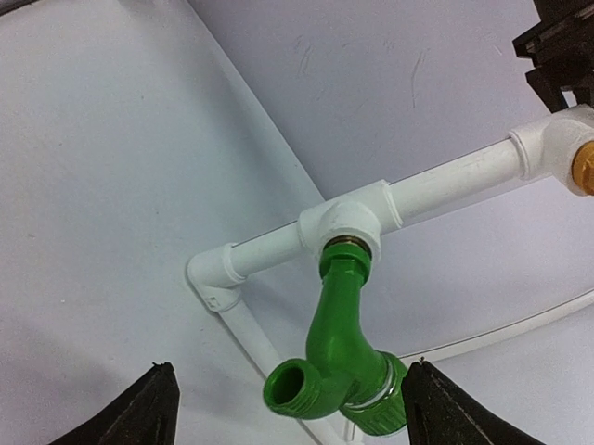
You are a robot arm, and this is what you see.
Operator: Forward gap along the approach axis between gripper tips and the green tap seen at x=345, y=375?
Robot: 1 centimeter
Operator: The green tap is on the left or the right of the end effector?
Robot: Right
